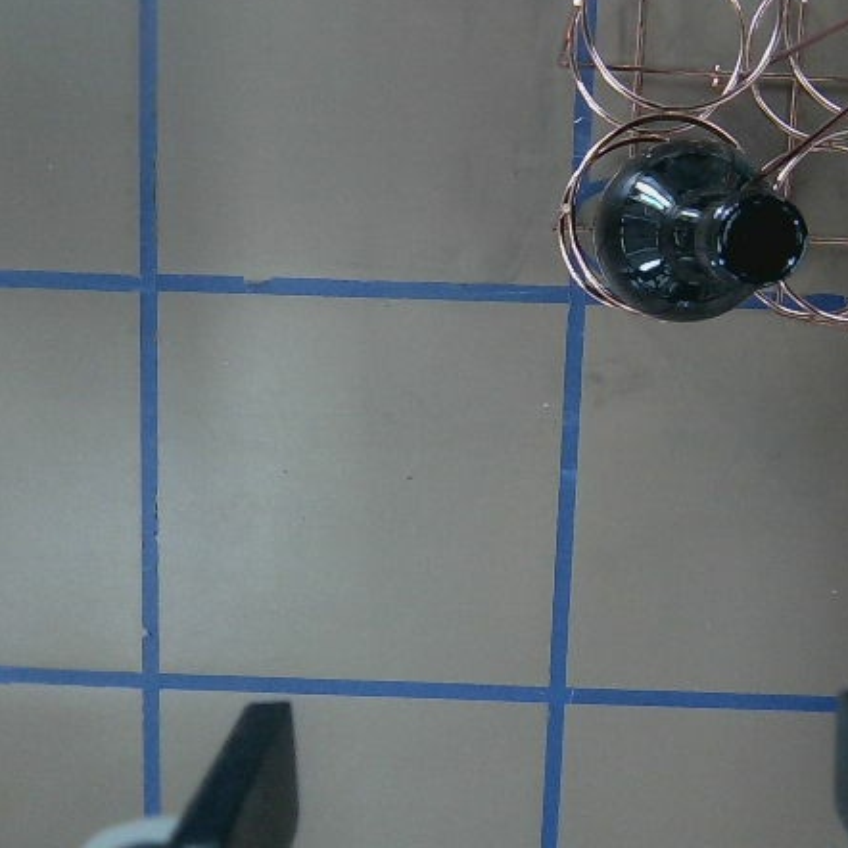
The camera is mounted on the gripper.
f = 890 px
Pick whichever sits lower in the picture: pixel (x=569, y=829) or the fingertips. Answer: Pixel (x=569, y=829)
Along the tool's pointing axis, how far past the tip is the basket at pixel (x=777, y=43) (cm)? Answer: 31.0 centimetres
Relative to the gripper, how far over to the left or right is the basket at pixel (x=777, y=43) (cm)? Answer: Right 13.2 centimetres
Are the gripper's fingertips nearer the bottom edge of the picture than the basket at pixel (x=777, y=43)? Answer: Yes
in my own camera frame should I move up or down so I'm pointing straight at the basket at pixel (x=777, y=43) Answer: Up
